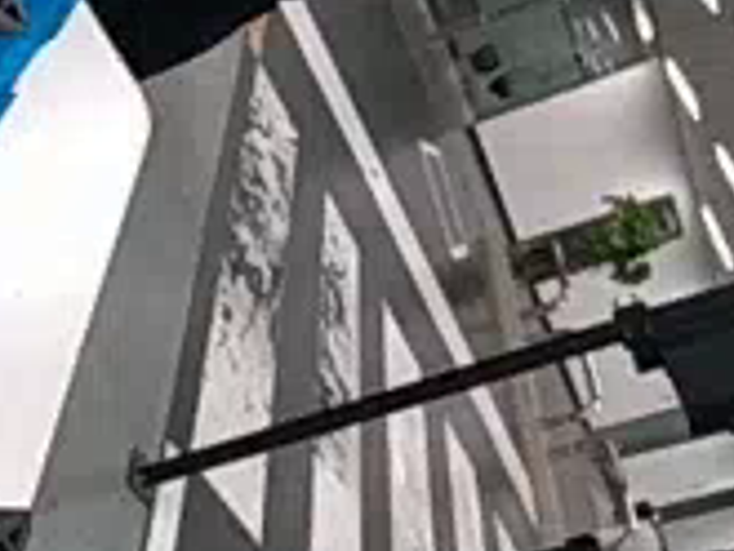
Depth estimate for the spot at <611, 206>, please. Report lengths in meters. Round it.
~6.65 meters

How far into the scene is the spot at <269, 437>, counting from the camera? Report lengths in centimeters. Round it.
~211 centimeters

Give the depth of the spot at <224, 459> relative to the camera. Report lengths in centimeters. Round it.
~212 centimeters

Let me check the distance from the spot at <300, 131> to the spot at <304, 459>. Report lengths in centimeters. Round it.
~185 centimeters

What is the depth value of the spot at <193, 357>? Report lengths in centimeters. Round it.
~269 centimeters

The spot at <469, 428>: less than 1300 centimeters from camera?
yes

